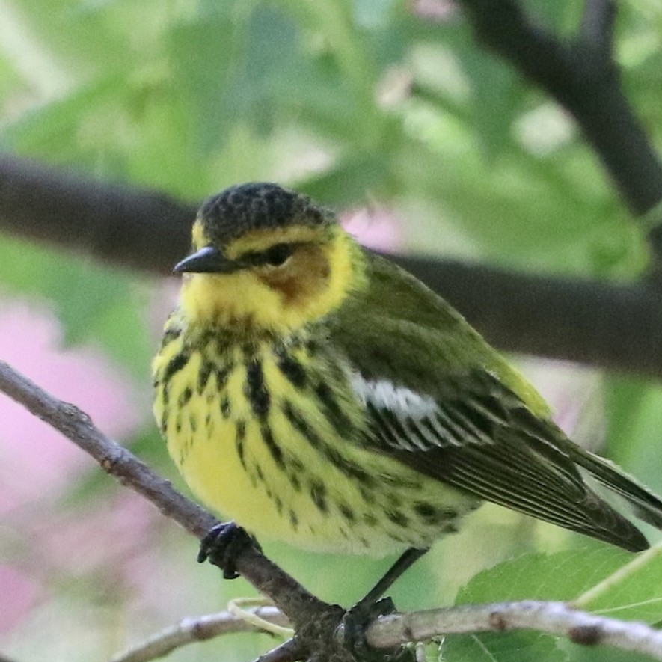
**In this picture, how far from the camera is the bird at <354, 397>? Tell me briefly.**
Approximately 35.5 centimeters.

**Tell me how far into the scene point <532, 54> sits, measured from the camera. Tell me briefly.**
About 42.3 centimeters from the camera.

**From the camera's viewpoint, is point <577, 322> closer in than point <282, 480>?**
No

**What distance is point <408, 417> from the camera at? Tell me briefly.**
35.9 centimeters from the camera.

**Any idea how far point <532, 54> is from point <408, 417>? Tell me briefly.**
Best guess: 10.6 centimeters.

**Using depth, how far is point <282, 480> from the bird at <354, 397>? Tell me briefly.**
About 2.3 centimeters, straight-line.

